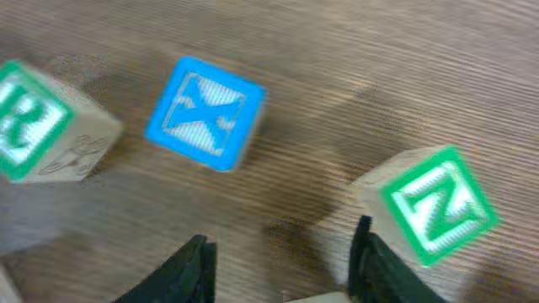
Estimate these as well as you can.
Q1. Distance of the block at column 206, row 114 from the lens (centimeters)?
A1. 8.8 cm

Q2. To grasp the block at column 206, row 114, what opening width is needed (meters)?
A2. 0.031 m

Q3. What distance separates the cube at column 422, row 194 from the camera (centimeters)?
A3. 9.2 cm

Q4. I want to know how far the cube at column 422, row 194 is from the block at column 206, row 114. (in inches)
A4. 3.0 in

